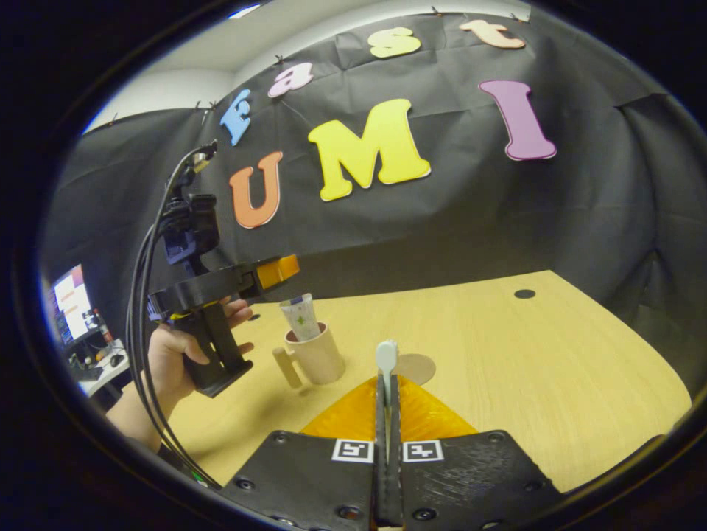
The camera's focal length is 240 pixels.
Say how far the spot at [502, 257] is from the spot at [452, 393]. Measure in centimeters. Estimated: 45.4cm.
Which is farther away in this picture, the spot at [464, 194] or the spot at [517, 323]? That's the spot at [464, 194].
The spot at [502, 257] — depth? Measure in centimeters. I'd estimate 53.1cm.
